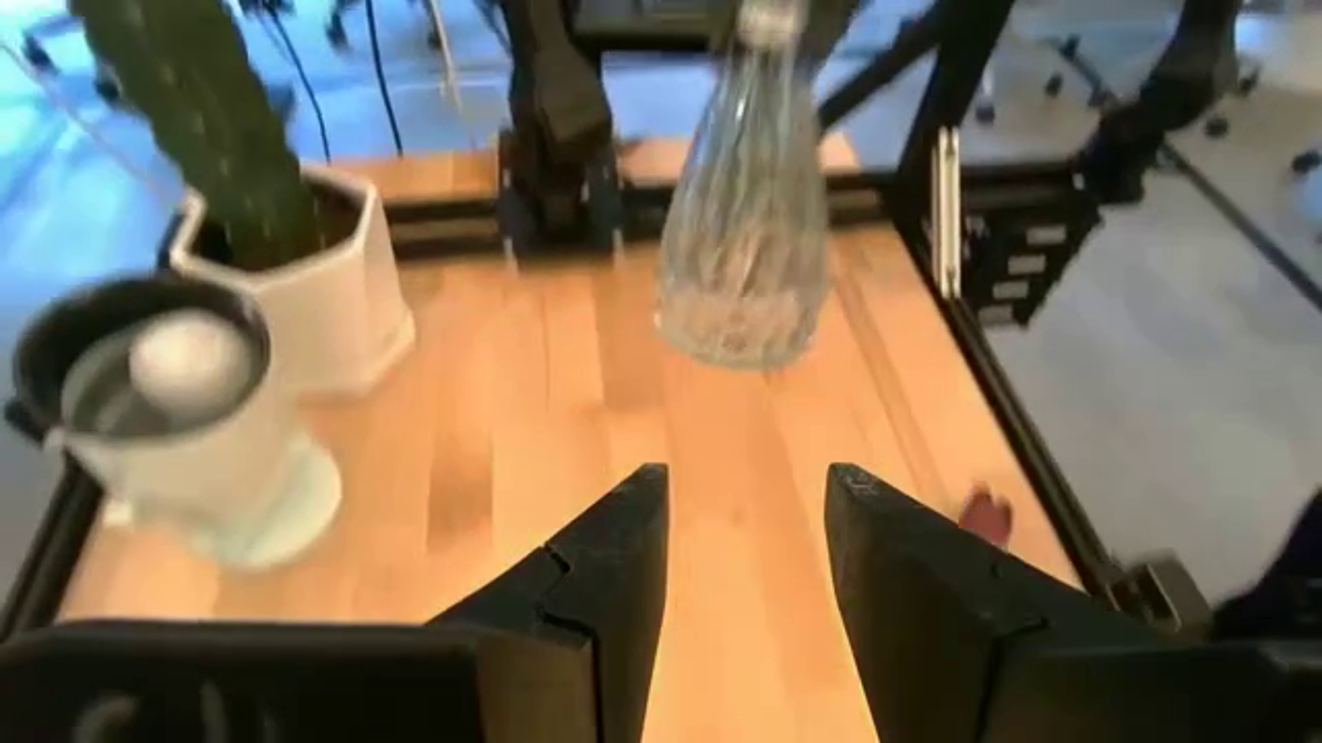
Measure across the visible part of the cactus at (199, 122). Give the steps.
Real size ~ 6.9 cm
Opposite edges: (162, 147), (260, 83)
Apparent size = sqrt((260 - 162)**2 + (147 - 83)**2) = 117 px
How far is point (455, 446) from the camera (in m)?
0.543
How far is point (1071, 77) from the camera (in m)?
2.727
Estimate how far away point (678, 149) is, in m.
0.788
